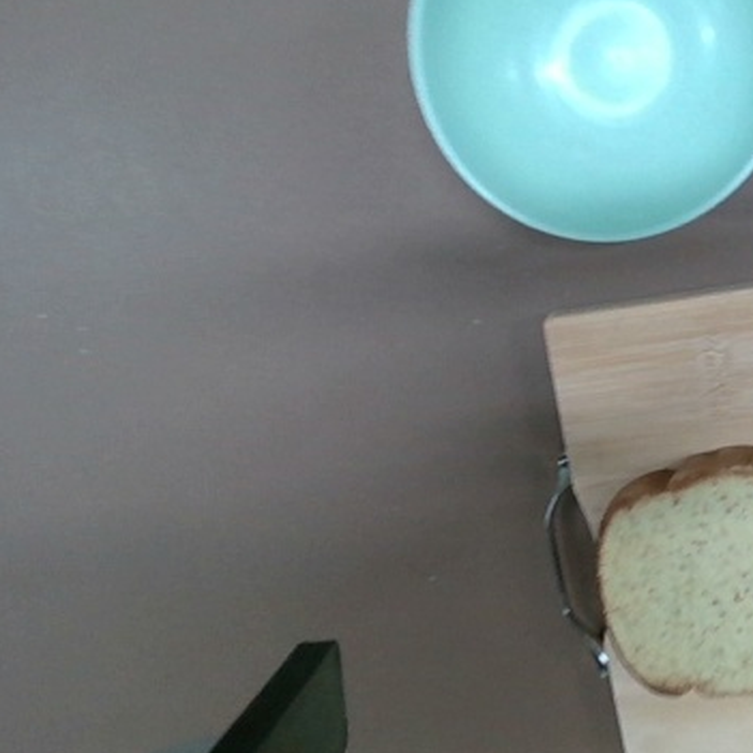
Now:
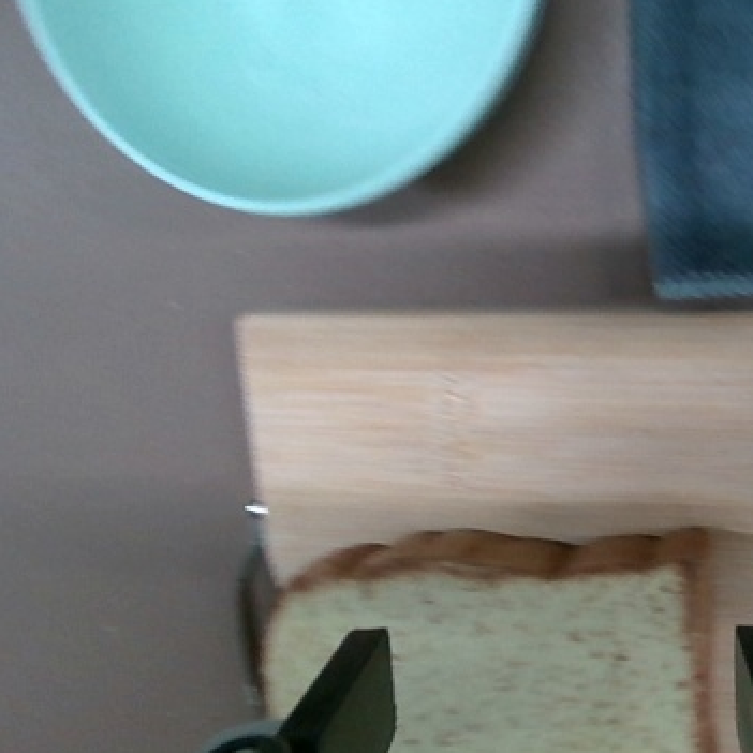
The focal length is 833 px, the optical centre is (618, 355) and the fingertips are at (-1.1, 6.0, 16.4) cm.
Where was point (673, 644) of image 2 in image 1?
out of view
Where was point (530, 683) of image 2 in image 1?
out of view
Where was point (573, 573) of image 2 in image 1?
out of view
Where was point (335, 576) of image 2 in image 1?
[651, 492]
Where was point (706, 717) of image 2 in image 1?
out of view
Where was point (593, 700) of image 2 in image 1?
out of view
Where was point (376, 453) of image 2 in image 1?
[658, 403]
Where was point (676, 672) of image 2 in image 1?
out of view
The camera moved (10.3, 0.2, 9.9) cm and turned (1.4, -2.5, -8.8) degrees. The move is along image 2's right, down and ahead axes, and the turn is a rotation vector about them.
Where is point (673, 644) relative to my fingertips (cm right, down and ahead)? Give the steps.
Match in image 1: out of view, so can't triangulate
Depth ~ 23.4 cm
Right of the camera = (x - centre x) * depth / focal length = (673 - 618) * 23.4 / 833 = 1.5 cm
Down from the camera = (y - centre y) * depth / focal length = (644 - 355) * 23.4 / 833 = 8.1 cm
From the fingertips = (right, down, depth) - fingertips = (1.5, 8.1, 23.4) - (-1.1, 6.0, 16.4) = (2.6, 2.1, 7.0) cm
Between the fingers? no
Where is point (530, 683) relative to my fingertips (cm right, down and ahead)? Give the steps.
Match in image 1: out of view, so can't triangulate
Depth ~ 24.7 cm
Right of the camera = (x - centre x) * depth / focal length = (530 - 618) * 24.7 / 833 = -2.6 cm
Down from the camera = (y - centre y) * depth / focal length = (683 - 355) * 24.7 / 833 = 9.7 cm
From the fingertips = (right, down, depth) - fingertips = (-2.6, 9.7, 24.7) - (-1.1, 6.0, 16.4) = (-1.5, 3.7, 8.3) cm
Between the fingers? no
